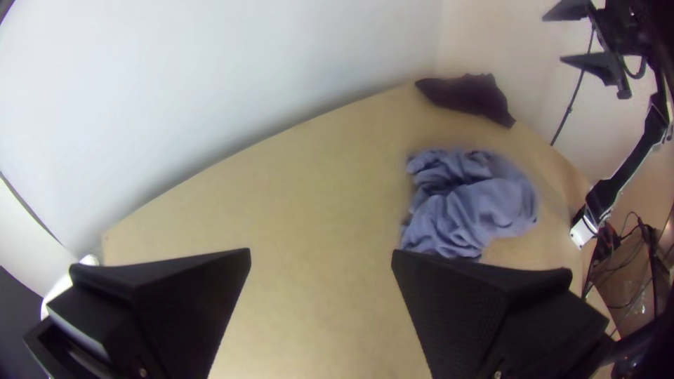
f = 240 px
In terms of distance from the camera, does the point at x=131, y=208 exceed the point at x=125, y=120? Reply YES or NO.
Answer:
YES
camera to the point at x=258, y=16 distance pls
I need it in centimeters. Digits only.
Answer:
49.8
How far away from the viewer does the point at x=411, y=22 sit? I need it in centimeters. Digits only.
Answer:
76.4
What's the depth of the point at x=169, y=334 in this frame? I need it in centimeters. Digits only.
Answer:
4.7
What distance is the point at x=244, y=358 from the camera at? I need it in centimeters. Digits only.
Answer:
27.0
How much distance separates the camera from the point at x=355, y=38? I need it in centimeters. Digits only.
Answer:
70.2
